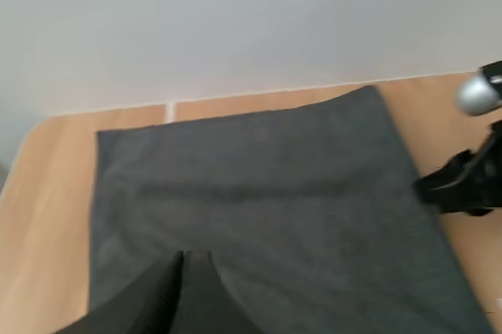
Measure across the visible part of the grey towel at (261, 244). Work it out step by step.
True span ≈ 36.2 cm
Opposite edges: (91, 251), (444, 237)
Apparent span = √((444 - 91)² + (251 - 237)²) = 353 px
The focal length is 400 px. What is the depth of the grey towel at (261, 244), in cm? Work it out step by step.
Distance from the camera = focal length × true span / apparent span = 400 × 36.2 / 353 = 41.0 cm
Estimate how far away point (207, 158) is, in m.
0.481
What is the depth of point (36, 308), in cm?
41.1
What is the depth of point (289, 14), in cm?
46.6
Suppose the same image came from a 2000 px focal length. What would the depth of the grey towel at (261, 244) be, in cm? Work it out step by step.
Distance from the camera = focal length × true span / apparent span = 2000 × 36.2 / 353 = 205.1 cm
